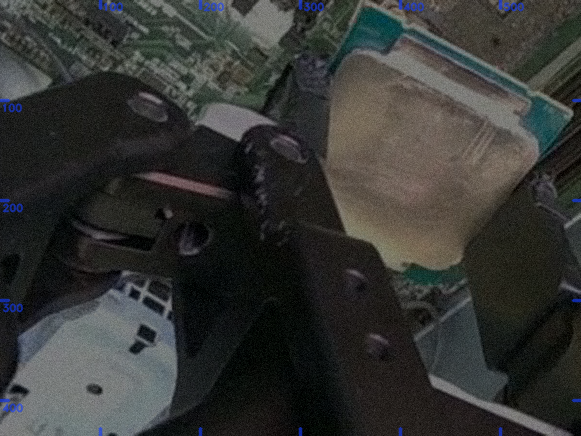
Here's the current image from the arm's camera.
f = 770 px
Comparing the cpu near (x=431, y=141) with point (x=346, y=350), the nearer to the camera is point (x=346, y=350).
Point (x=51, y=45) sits 11.6 inches from the camera.
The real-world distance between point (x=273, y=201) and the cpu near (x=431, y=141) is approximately 2.1 inches.
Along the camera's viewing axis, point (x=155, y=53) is 11.5 inches out.
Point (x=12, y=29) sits 11.5 inches from the camera.
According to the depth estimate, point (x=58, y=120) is 3.7 inches from the camera.
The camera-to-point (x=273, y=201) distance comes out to 3.9 inches.
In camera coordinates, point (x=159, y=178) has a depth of 4.1 inches.
